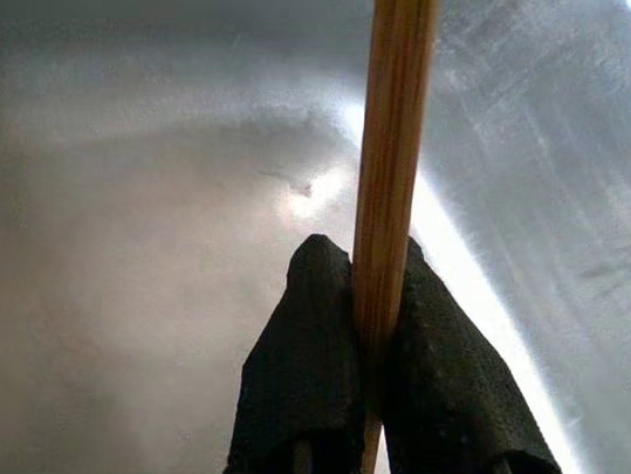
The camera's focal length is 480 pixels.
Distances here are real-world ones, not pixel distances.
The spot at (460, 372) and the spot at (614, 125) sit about 23.5 cm from each other.
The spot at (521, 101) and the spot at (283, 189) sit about 14.9 cm from each other.
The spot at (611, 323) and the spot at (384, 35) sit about 26.9 cm from each other.
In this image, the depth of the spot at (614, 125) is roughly 23.7 cm.
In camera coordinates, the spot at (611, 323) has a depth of 26.4 cm.
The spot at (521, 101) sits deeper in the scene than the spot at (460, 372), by 20.1 cm.
